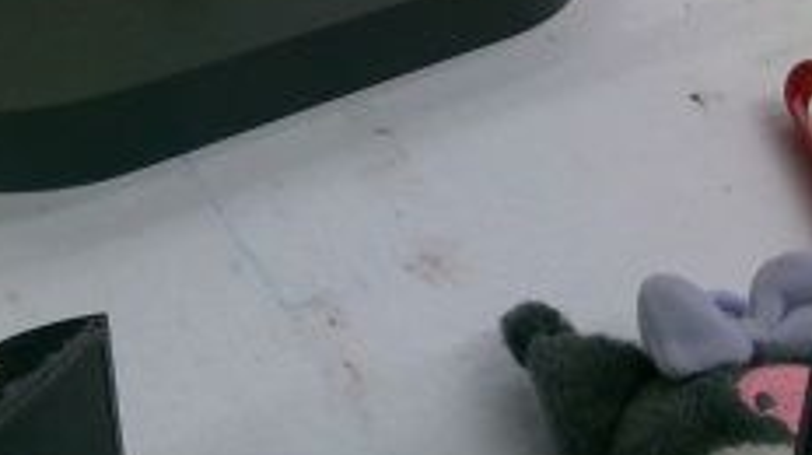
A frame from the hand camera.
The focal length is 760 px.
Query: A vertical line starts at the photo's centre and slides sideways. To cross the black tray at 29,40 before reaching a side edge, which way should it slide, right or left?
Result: left
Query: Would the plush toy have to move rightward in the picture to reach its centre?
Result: no
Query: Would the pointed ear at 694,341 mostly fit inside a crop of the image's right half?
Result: yes
